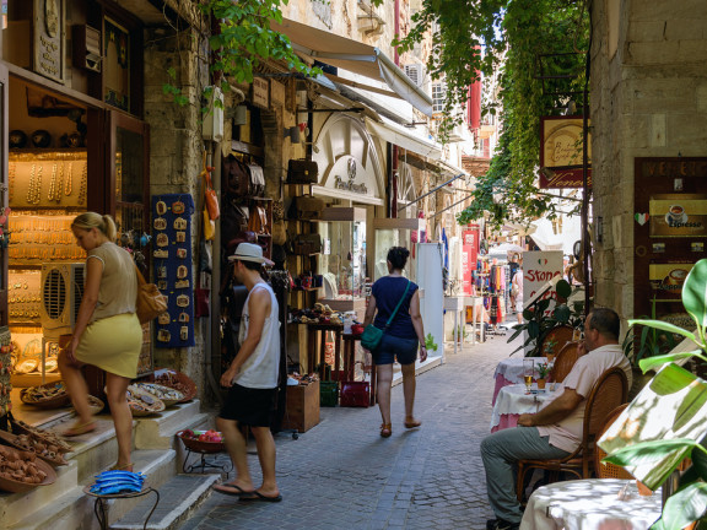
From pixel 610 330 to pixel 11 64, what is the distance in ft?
14.2

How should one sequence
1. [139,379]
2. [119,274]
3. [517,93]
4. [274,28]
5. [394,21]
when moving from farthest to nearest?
1. [394,21]
2. [517,93]
3. [274,28]
4. [139,379]
5. [119,274]

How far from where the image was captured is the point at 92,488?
526 centimetres

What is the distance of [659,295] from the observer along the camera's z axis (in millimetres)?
6686

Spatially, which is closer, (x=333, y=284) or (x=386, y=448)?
(x=386, y=448)

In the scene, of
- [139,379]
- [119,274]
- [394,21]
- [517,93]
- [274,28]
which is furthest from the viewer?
[394,21]

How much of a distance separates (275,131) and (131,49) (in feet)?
11.1

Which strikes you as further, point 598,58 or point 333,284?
point 333,284

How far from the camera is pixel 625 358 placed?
5495mm

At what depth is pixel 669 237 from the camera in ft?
21.9

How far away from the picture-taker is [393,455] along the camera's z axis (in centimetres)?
828

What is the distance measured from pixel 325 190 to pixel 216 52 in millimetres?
5510

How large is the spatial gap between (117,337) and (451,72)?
599cm

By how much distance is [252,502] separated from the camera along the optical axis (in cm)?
666

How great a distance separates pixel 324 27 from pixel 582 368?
35.8 feet

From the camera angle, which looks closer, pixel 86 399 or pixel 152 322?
pixel 86 399

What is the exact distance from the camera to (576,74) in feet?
38.0

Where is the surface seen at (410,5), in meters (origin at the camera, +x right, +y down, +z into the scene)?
(1.49, -6.76, 23.72)

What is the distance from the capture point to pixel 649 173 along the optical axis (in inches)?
262

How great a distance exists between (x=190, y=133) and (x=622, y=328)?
4168mm

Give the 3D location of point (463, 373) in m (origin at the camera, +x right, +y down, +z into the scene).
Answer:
(1.81, 1.79, 15.00)

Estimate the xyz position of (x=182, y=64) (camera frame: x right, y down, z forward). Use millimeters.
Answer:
(-1547, -1814, 8275)

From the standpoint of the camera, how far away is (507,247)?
36.0m
